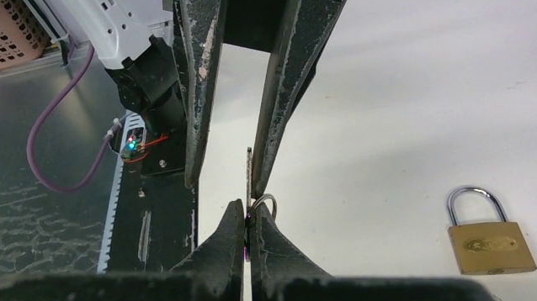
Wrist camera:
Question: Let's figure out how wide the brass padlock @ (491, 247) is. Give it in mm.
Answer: From the image, the width of the brass padlock @ (491, 247) is estimated at 68 mm.

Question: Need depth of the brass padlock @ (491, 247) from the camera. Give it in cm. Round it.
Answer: The estimated depth of the brass padlock @ (491, 247) from the camera is 36 cm.

